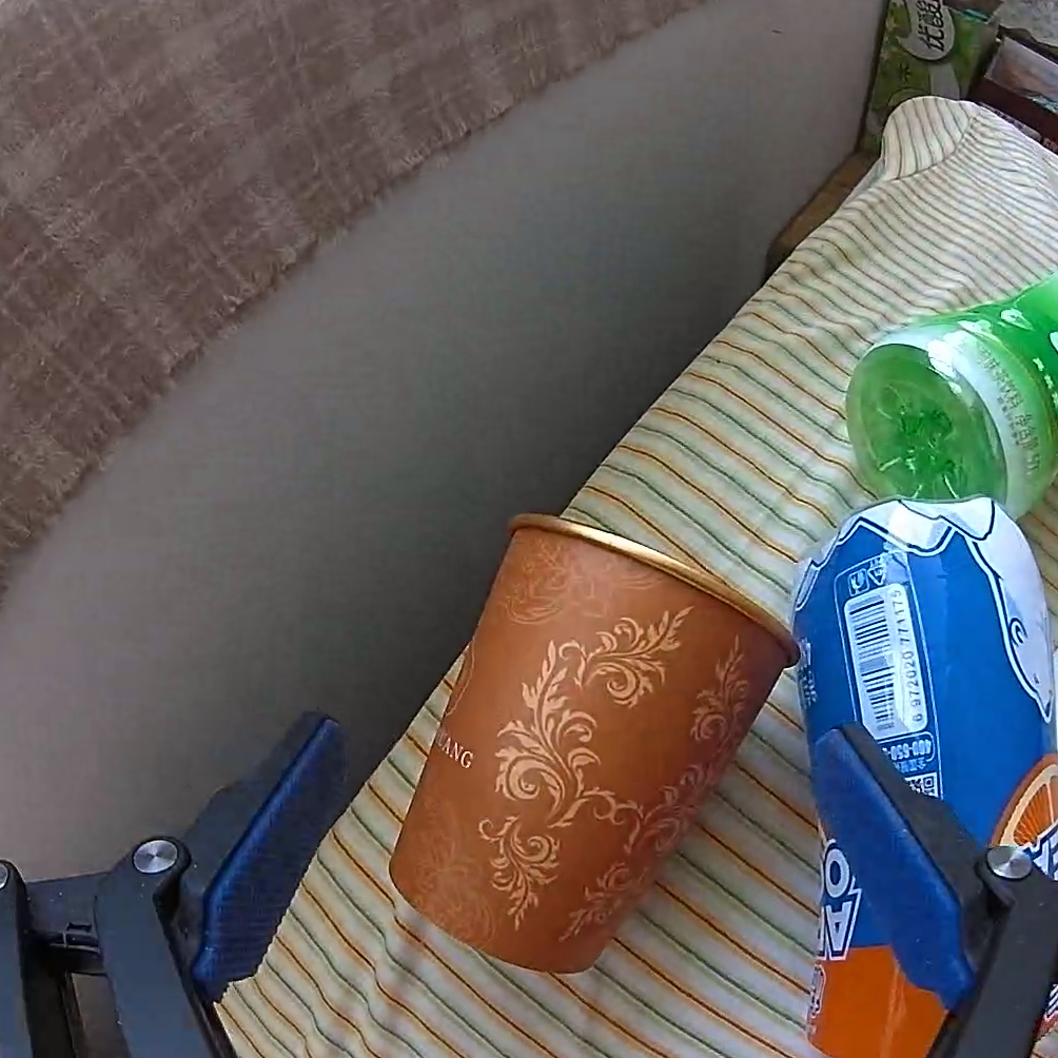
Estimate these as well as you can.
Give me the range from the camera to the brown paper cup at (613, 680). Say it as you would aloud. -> eleven centimetres
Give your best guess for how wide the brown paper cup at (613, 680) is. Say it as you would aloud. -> five centimetres
